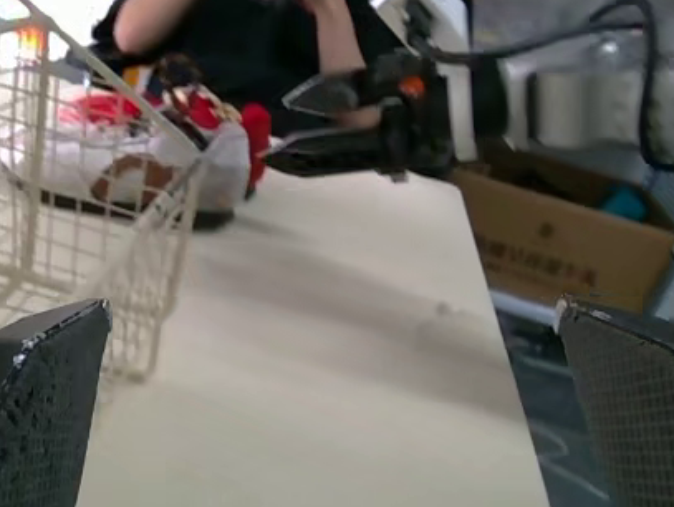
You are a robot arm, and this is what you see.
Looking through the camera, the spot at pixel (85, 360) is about 8.7 centimetres away.
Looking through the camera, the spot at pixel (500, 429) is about 33.1 centimetres away.
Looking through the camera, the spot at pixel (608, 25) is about 35.5 centimetres away.
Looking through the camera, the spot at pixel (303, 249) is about 43.8 centimetres away.
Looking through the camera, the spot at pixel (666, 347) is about 7.9 centimetres away.
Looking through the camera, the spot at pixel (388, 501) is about 26.7 centimetres away.
